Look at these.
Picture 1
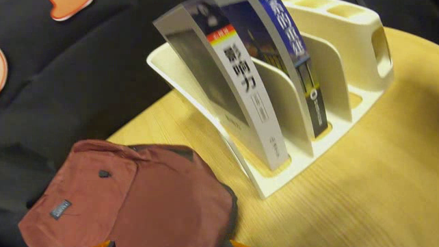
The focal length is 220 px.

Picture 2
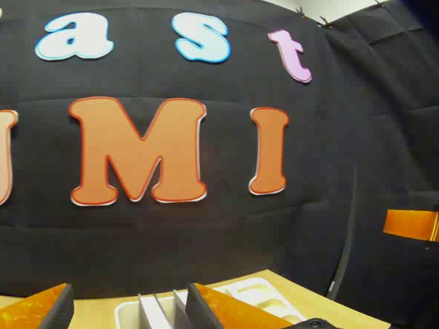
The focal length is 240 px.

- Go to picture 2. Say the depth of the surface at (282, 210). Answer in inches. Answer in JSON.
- {"estimate_in": 34.7}
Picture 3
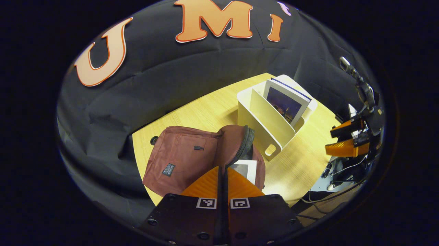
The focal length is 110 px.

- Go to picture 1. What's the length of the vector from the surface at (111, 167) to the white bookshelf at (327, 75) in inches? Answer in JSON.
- {"estimate_in": 16.1}
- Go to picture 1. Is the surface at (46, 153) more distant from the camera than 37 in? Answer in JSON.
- {"estimate": false}
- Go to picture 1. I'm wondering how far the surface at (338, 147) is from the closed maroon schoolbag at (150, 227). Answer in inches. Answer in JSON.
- {"estimate_in": 12.0}
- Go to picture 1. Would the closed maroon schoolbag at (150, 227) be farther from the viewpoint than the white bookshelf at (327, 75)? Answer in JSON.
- {"estimate": false}
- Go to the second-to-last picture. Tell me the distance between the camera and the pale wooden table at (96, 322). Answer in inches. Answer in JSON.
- {"estimate_in": 19.2}
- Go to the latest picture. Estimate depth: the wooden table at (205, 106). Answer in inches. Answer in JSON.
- {"estimate_in": 24.2}
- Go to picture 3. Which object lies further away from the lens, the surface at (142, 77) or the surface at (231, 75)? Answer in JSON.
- {"estimate": "surface at (231, 75)"}
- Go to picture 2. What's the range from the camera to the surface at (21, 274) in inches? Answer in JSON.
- {"estimate_in": 17.9}
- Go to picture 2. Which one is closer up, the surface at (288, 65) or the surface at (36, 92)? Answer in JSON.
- {"estimate": "surface at (36, 92)"}
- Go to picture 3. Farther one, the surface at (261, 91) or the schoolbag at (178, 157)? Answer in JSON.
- {"estimate": "surface at (261, 91)"}
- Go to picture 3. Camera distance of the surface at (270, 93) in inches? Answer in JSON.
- {"estimate_in": 14.1}
